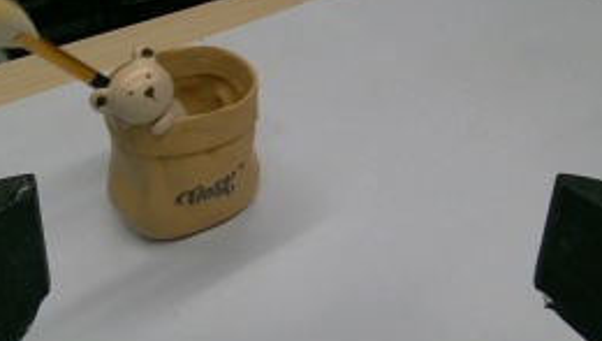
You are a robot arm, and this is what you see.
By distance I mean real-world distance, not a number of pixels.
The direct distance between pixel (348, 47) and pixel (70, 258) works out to 28.7 centimetres.
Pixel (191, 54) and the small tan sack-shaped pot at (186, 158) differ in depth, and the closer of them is the small tan sack-shaped pot at (186, 158).
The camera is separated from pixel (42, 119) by 33.9 centimetres.
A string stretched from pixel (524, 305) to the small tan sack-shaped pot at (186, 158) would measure 17.9 centimetres.
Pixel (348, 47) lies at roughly 43.8 centimetres from the camera.
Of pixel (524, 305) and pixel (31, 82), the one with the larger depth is pixel (31, 82).
